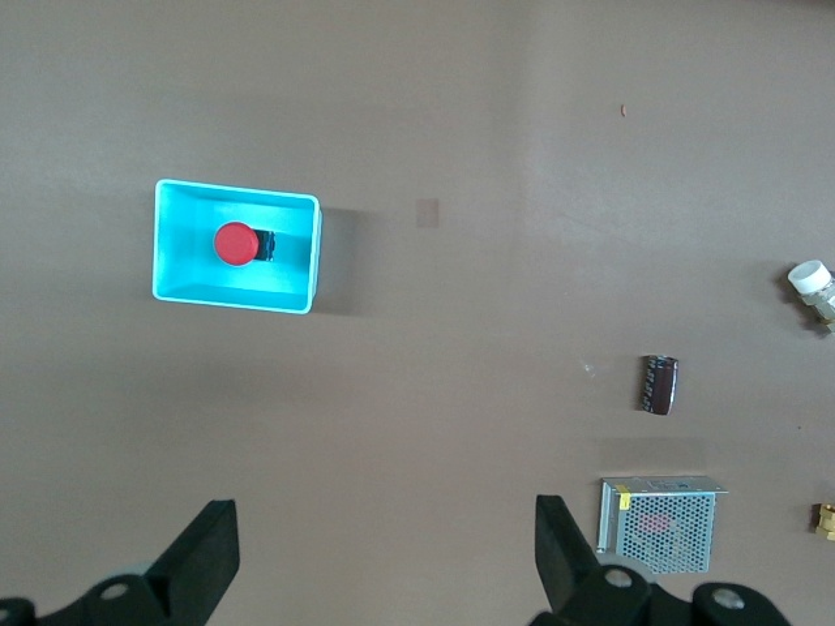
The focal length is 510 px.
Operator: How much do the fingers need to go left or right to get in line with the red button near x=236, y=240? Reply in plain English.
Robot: For the red button near x=236, y=240: 15.5 cm left.
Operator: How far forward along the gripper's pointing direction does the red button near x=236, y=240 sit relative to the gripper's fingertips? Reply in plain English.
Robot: 29.5 cm ahead.
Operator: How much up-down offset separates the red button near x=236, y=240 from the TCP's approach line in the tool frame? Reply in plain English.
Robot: You need 10.6 cm up.
